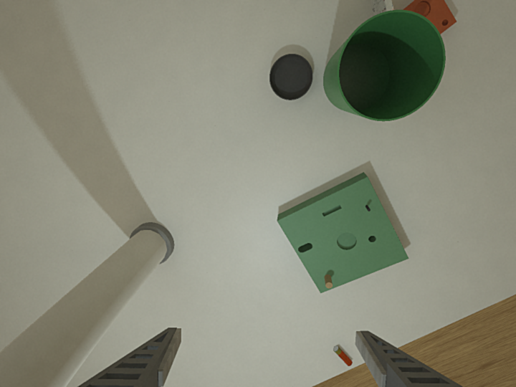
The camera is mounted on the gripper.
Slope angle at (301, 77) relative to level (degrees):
0
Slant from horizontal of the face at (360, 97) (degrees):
0
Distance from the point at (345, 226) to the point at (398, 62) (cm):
26.9
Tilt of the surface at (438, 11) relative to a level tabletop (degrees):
0
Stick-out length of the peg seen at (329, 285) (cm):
2.5
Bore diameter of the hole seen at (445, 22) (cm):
0.8
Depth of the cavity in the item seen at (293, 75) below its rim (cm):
1.3
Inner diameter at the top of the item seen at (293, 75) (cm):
6.6
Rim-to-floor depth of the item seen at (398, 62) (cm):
17.8
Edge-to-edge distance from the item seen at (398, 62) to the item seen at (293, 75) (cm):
1.7
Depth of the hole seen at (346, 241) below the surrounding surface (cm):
0.7
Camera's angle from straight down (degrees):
20
